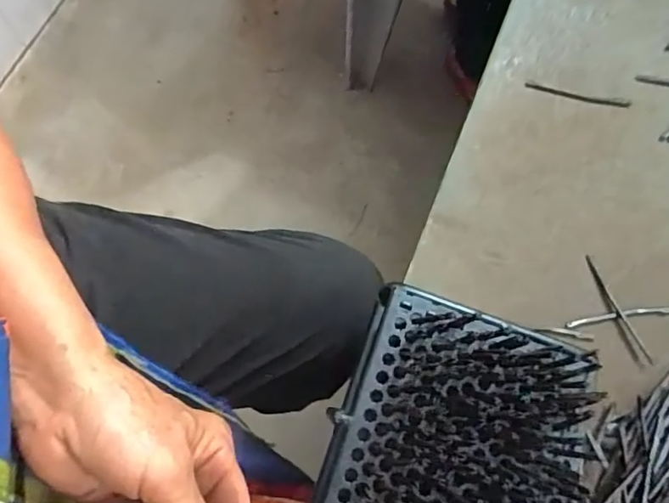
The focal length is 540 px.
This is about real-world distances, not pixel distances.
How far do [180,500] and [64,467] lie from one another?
0.057 m

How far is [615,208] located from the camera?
464mm

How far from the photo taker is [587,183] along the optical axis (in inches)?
18.41

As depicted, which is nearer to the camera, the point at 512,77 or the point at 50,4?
the point at 512,77

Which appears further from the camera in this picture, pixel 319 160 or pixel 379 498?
pixel 319 160

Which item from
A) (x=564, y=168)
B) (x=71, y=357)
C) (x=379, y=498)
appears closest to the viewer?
(x=71, y=357)

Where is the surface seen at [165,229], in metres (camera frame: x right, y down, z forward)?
(-0.132, -0.017, 0.423)

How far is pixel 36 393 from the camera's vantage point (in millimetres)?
252

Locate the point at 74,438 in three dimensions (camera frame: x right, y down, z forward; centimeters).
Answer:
(-11.8, 8.4, 24.6)

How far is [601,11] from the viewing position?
51.2 centimetres

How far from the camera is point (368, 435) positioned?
32.3cm

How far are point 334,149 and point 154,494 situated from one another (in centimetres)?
88.7

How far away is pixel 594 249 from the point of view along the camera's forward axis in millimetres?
453

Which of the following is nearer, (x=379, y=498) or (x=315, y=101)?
(x=379, y=498)

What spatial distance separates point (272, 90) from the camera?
3.522 feet

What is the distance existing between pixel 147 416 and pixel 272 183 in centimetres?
84.1

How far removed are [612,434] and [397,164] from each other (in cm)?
72.3

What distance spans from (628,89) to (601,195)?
0.371 feet

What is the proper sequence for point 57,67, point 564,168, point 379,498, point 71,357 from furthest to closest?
point 57,67 → point 564,168 → point 379,498 → point 71,357

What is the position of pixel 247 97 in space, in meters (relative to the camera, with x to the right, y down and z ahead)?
(-0.171, -0.302, 1.065)

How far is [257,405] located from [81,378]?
0.760 feet

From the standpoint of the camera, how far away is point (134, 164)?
1040 mm

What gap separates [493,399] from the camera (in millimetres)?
334
